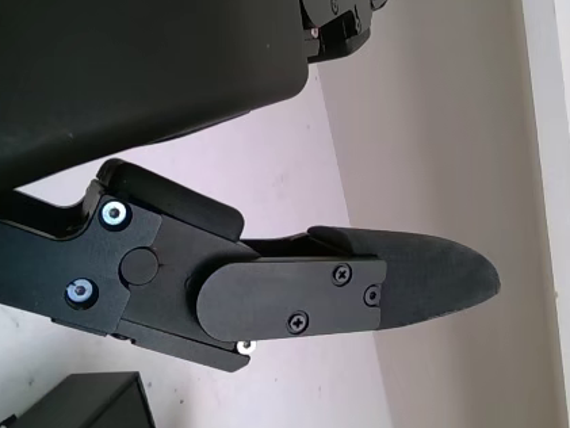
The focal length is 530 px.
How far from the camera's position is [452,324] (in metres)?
0.554

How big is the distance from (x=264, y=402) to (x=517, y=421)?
34.3 cm

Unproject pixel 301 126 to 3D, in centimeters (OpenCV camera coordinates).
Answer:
(1.3, -7.4, 45.3)

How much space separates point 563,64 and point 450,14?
10.4 centimetres

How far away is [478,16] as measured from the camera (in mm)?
466

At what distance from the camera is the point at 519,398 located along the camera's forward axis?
1.788 feet

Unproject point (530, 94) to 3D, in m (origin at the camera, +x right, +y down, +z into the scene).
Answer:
(0.205, -0.101, 0.451)

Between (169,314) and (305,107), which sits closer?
(169,314)

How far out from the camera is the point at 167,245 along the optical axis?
0.264ft

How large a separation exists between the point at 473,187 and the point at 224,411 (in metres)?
0.328

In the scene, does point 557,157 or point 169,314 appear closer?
point 169,314

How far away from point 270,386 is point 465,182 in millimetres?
283

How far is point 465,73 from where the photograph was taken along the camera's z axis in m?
0.483

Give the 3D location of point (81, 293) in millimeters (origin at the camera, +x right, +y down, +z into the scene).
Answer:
(-30, 12, 77)

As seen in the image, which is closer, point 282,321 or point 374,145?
point 282,321

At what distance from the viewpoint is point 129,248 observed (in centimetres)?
7.8

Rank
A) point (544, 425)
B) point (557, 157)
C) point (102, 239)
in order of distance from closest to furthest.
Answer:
point (102, 239), point (557, 157), point (544, 425)

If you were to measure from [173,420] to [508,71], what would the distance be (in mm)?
395

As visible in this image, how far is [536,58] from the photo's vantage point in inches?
17.07

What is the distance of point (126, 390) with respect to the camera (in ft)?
0.620

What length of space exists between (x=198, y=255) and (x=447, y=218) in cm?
47.5

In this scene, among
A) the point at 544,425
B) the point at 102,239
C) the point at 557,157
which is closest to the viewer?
the point at 102,239

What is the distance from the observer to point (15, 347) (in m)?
0.188
